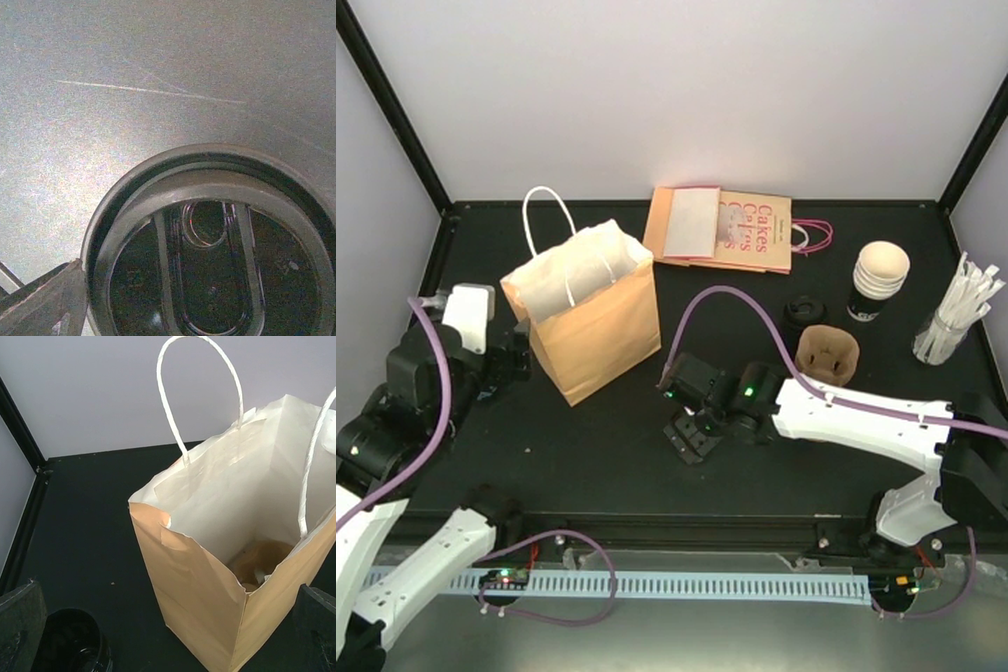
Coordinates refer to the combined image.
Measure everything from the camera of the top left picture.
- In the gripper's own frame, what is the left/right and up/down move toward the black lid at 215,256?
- Jog 0.1 centimetres to the left and 0.7 centimetres up.
